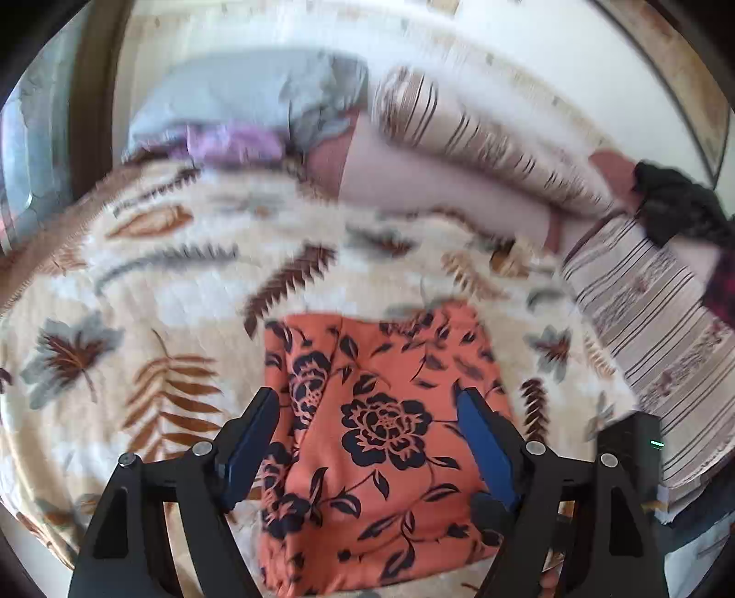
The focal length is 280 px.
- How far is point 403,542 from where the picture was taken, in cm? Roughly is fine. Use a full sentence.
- Seen from the camera, point 403,542 lies at a depth of 16 cm.
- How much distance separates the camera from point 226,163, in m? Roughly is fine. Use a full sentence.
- In this image, the depth of point 226,163 is roughly 0.49 m.
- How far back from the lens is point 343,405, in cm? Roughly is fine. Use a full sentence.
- In camera coordinates, point 343,405 has a depth of 23 cm.
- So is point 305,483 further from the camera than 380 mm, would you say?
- no
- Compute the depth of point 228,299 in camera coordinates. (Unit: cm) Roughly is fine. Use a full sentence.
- Seen from the camera, point 228,299 lies at a depth of 31 cm.
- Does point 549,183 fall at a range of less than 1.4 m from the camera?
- yes
